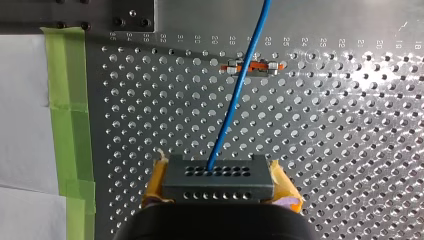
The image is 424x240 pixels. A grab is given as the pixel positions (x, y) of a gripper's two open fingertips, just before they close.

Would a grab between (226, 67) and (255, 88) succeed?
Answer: Yes

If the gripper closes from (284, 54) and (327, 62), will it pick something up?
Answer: No

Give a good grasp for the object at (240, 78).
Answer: [[217, 79], [259, 91]]

